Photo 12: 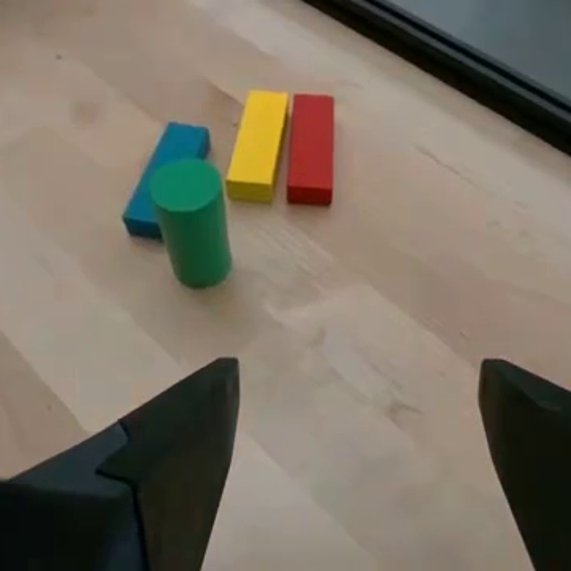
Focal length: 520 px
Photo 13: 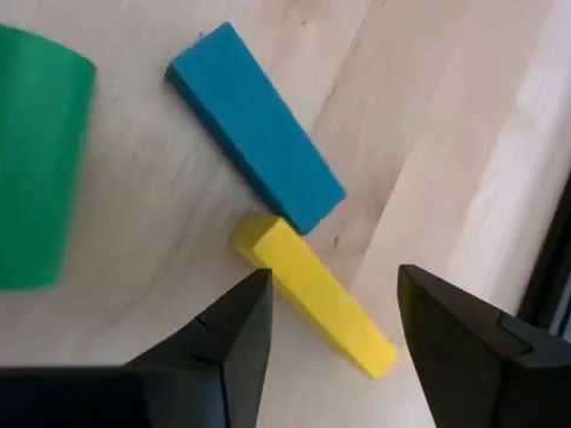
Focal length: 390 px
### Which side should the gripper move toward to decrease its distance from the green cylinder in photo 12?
left

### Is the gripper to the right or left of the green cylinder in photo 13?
right

